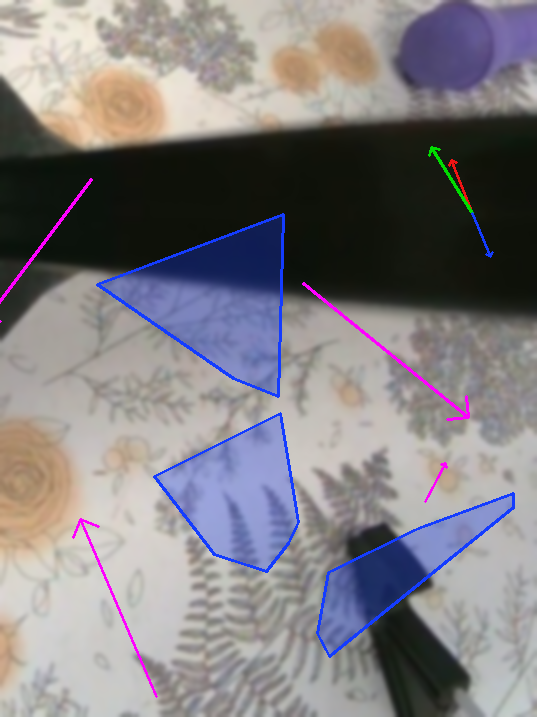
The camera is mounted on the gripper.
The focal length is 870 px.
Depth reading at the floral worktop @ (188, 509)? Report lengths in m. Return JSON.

{"answer_m": 0.341}

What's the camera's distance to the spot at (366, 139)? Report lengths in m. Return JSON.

{"answer_m": 0.047}

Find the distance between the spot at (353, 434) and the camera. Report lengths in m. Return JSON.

{"answer_m": 0.388}

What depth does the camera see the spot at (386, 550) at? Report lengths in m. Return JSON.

{"answer_m": 0.351}

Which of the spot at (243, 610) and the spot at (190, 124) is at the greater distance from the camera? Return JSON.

{"answer": "spot at (190, 124)"}

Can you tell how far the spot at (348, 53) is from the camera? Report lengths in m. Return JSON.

{"answer_m": 0.458}

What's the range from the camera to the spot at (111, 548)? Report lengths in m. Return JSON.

{"answer_m": 0.321}

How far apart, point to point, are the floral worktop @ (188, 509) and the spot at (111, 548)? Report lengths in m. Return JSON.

{"answer_m": 0.034}

